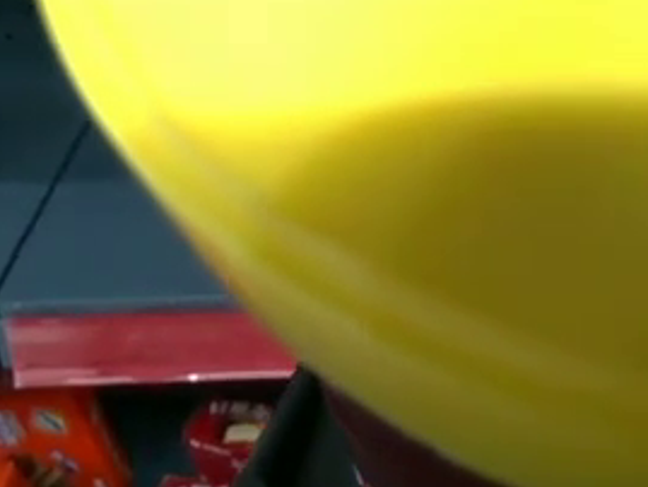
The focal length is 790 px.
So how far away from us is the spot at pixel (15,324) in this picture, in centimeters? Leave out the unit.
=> 45.7
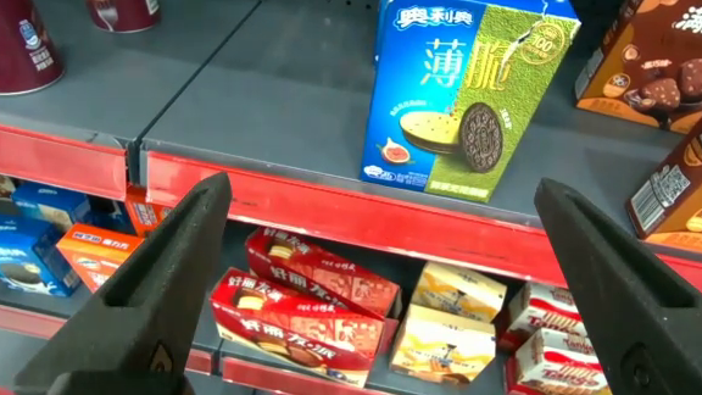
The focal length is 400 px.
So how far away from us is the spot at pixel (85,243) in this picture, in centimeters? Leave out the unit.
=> 50.0
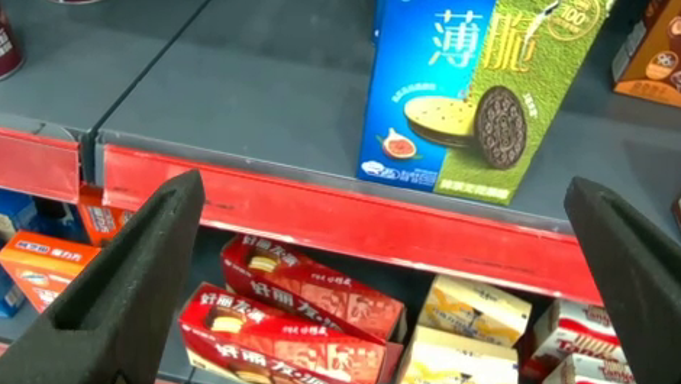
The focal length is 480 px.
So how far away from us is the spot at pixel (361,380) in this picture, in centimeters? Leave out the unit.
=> 48.3
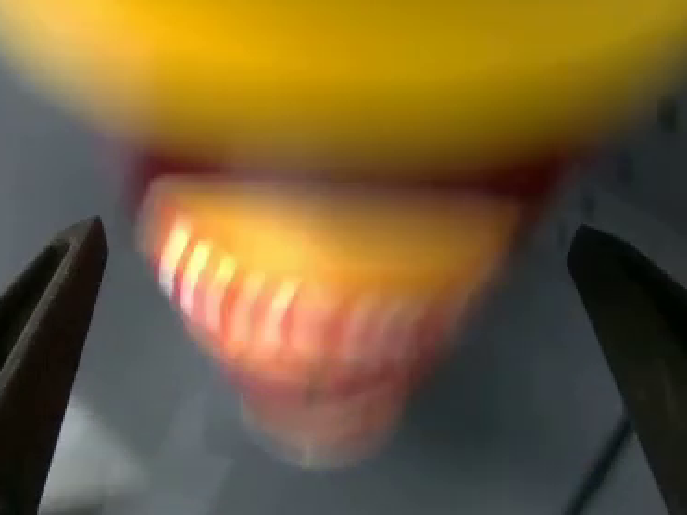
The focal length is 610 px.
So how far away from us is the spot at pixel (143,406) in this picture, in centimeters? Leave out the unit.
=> 23.8
